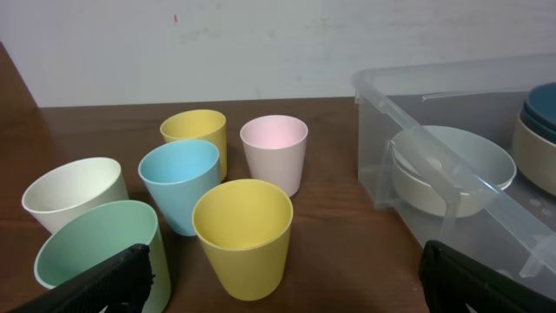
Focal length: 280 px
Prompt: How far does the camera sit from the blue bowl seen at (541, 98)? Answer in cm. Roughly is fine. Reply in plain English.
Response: The estimated depth of the blue bowl seen at (541, 98) from the camera is 31 cm.

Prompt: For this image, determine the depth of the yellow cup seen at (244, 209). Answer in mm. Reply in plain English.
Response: From the lens, the yellow cup seen at (244, 209) is about 253 mm away.

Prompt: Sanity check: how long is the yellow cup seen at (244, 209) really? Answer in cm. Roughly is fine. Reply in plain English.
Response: The span of the yellow cup seen at (244, 209) along its longest direction is 10 cm.

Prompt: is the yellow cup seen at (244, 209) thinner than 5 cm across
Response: no

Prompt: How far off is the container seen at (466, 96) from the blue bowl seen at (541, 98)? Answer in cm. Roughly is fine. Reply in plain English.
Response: In the real scene, the blue bowl seen at (541, 98) and the container seen at (466, 96) are separated by 7 cm, point to point.

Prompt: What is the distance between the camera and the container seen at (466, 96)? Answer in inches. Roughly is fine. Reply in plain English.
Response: The range from the camera to the container seen at (466, 96) is 14 in.

